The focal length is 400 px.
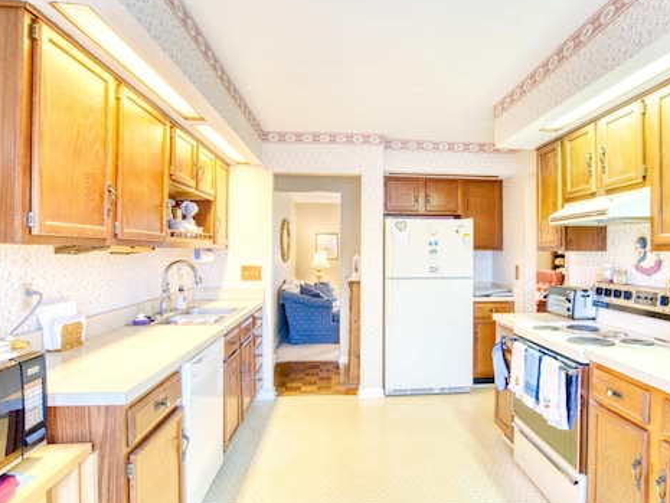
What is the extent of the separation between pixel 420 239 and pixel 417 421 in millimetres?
1491

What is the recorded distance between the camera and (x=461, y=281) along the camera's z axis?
351cm

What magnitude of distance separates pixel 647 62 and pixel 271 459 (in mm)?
2865

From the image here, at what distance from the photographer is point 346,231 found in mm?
4723

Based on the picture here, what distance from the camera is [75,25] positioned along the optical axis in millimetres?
1462

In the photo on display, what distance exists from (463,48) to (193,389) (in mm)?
2142

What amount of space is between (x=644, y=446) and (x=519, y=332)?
926mm

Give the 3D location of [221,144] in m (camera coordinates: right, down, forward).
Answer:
(-0.80, -0.77, 3.01)

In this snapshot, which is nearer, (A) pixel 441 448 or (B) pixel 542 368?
(B) pixel 542 368

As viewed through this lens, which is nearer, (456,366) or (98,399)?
(98,399)

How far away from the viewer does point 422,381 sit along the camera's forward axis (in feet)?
11.7

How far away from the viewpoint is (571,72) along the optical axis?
6.09 feet

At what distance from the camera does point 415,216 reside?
4.14 meters

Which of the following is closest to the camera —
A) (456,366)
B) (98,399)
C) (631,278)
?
(98,399)

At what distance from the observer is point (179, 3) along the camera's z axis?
175 cm

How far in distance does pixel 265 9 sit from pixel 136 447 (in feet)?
5.94

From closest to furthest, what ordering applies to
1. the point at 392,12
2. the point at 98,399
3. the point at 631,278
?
the point at 98,399 < the point at 392,12 < the point at 631,278

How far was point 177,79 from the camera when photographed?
187 centimetres

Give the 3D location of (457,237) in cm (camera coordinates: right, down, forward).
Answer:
(111, -13, 350)

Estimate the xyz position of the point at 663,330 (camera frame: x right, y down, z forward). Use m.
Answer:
(1.68, 0.40, 1.87)

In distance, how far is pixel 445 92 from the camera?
2.60 meters

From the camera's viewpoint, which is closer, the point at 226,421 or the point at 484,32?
the point at 484,32

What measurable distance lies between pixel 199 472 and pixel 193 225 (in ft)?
4.97
